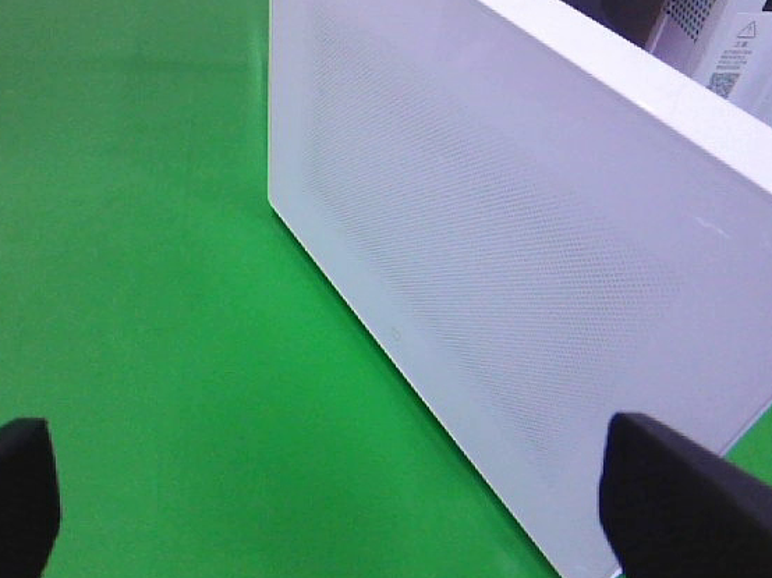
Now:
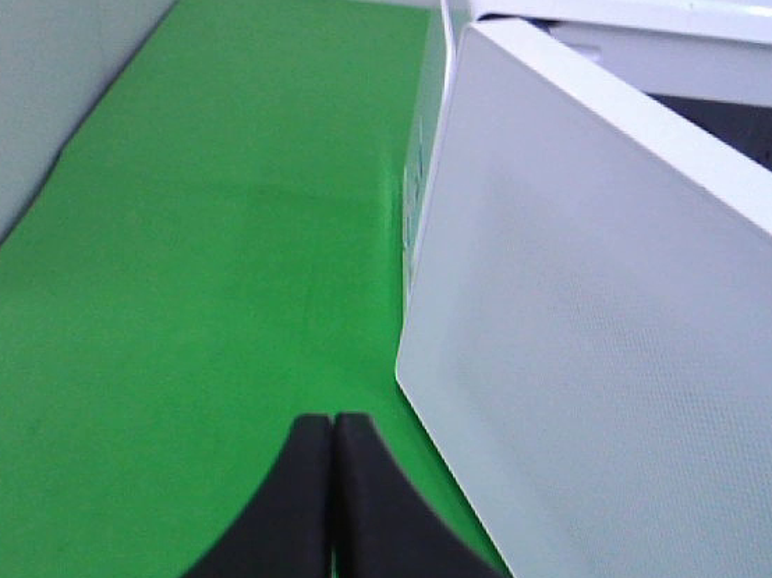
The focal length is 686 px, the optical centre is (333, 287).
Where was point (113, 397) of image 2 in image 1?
[18, 245]
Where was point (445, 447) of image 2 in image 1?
[312, 248]
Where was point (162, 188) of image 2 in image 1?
[38, 67]
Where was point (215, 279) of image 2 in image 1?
[100, 141]
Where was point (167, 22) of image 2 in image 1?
out of view
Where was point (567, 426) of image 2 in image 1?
[385, 187]
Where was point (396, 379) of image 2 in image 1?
[269, 203]
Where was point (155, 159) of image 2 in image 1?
[27, 41]
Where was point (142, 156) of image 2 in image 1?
[14, 39]
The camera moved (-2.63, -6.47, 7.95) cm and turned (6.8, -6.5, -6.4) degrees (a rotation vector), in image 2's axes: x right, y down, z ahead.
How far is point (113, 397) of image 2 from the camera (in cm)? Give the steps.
In image 1: (18, 245)
Lens distortion: small
Corrected for the turn = (18, 245) rotated by (-6.8, 6.5, 6.4) degrees = (110, 297)
Shift in y = 297 − 397 = -100 px
Pixels from centre = 297 − 287 = 10 px
Depth = (focal length × move down − pixels from centre × move ahead) / shift = (686 × (-6.47) − 10 × 7.95) / (-100) = (-4438.42 − 79.5) / (-100) = -4517.92 / (-100) = 45.2 cm
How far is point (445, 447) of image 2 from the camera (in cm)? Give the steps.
In image 1: (312, 248)
Lens distortion: small
Corrected for the turn = (312, 248) rotated by (-6.8, 6.5, 6.4) degrees = (390, 332)
Shift in y = 332 − 447 = -115 px
Pixels from centre = 332 − 287 = 45 px
Depth = (focal length × move down − pixels from centre × move ahead) / shift = (686 × (-6.47) − 45 × 7.95) / (-115) = (-4438.42 − 357.75) / (-115) = -4796.17 / (-115) = 41.7 cm
